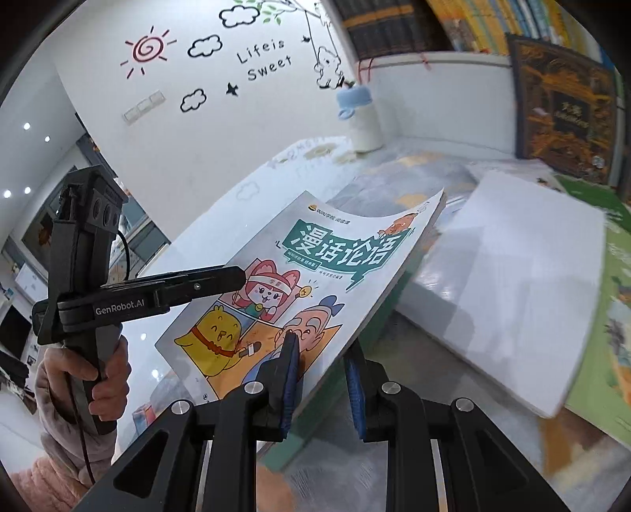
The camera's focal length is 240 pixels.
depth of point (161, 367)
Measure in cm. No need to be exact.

25 cm

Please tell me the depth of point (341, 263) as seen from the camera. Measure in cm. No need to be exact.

18 cm

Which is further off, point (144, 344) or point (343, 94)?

point (343, 94)

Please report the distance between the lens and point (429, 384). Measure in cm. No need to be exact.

15 cm

